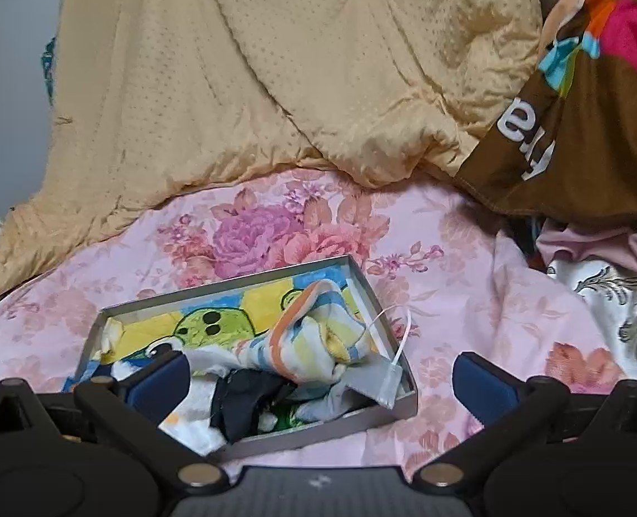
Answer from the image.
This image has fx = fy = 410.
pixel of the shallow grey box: (228, 285)
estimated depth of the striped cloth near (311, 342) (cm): 31.3
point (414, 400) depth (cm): 32.9
